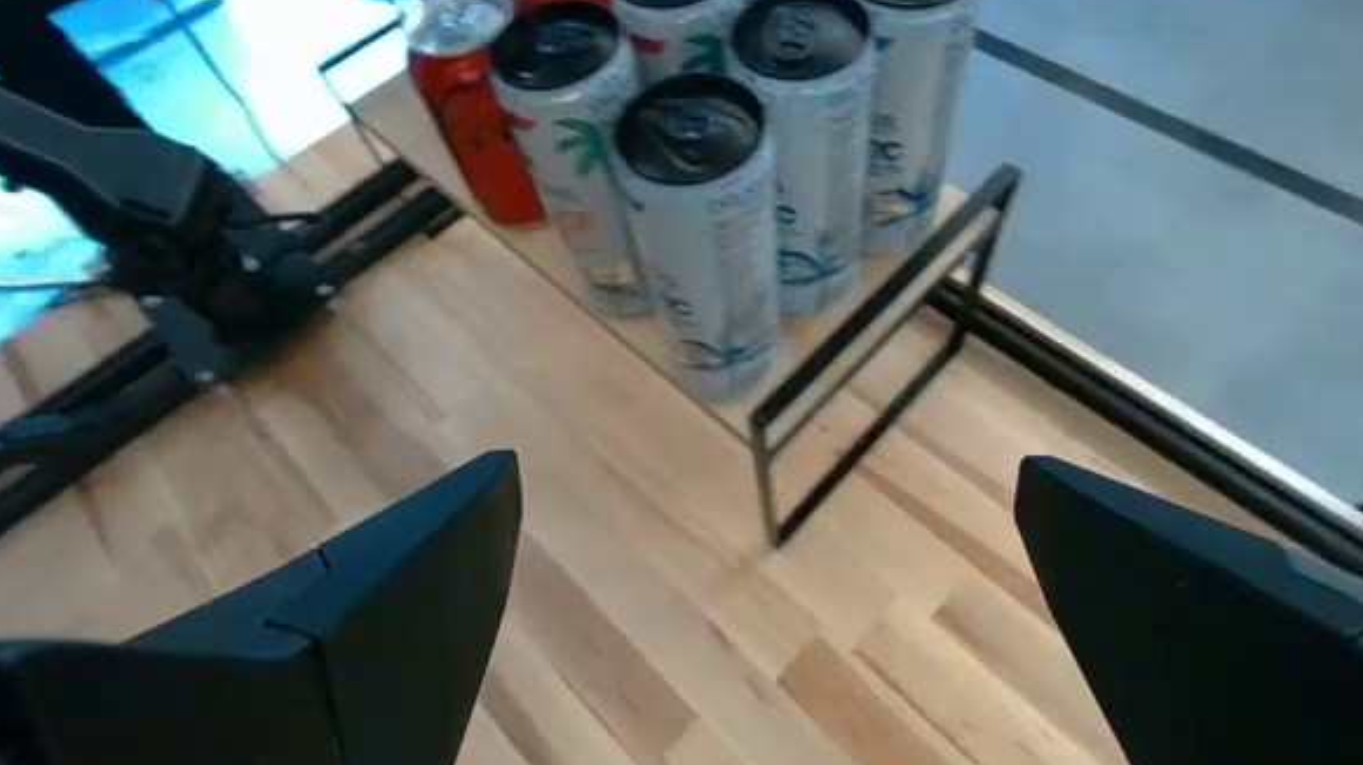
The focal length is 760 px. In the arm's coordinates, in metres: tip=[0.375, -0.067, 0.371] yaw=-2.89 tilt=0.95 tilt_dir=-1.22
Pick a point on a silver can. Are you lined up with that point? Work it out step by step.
Silver can: pixel (564, 57)
Where the gripper would land if it went straight down: (828, 753)
Offset right in the image ≈ -0.082 m
Offset up in the image ≈ 0.213 m
Image right, in the arm's axes = (cos(yaw), sin(yaw)) = (cos(-2.89), sin(-2.89)) = (-0.969, -0.249)
Image up, in the arm's axes = (-sin(yaw), cos(yaw)) = (0.249, -0.969)
Move = offset right × image right + offset up × image up = -0.082 × (-0.969, -0.249) + 0.213 × (0.249, -0.969) = (0.132, -0.186) m
Goal = tip + move = (0.375, -0.067) + (0.132, -0.186) = (0.507, -0.253) m
Length of the move = √(0.132² + (-0.186)²) = 0.228 m
Lined up (within 0.02 m)? 0.228 ≥ 0.02, so no
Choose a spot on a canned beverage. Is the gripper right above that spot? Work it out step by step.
Canned beverage: pixel (693, 132)
Where the gripper would land if it went straight down: (828, 753)
Offset right in the image ≈ -0.030 m
Offset up in the image ≈ 0.164 m
Image right, in the arm's axes = (cos(yaw), sin(yaw)) = (cos(-2.89), sin(-2.89)) = (-0.969, -0.249)
Image up, in the arm's axes = (-sin(yaw), cos(yaw)) = (0.249, -0.969)
Move = offset right × image right + offset up × image up = -0.030 × (-0.969, -0.249) + 0.164 × (0.249, -0.969) = (0.070, -0.151) m
Goal = tip + move = (0.375, -0.067) + (0.070, -0.151) = (0.445, -0.218) m
Length of the move = √(0.070² + (-0.151)²) = 0.166 m
Lined up (within 0.02 m)? 0.166 ≥ 0.02, so no
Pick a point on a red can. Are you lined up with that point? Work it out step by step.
Red can: pixel (463, 12)
Where the gripper would land if it went straight down: (828, 753)
Offset right in the image ≈ -0.152 m
Offset up in the image ≈ 0.300 m
Image right, in the arm's axes = (cos(yaw), sin(yaw)) = (cos(-2.89), sin(-2.89)) = (-0.969, -0.249)
Image up, in the arm's axes = (-sin(yaw), cos(yaw)) = (0.249, -0.969)
Move = offset right × image right + offset up × image up = -0.152 × (-0.969, -0.249) + 0.300 × (0.249, -0.969) = (0.222, -0.253) m
Goal = tip + move = (0.375, -0.067) + (0.222, -0.253) = (0.597, -0.320) m
Length of the move = √(0.222² + (-0.253)²) = 0.337 m
Lined up (within 0.02 m)? 0.337 ≥ 0.02, so no
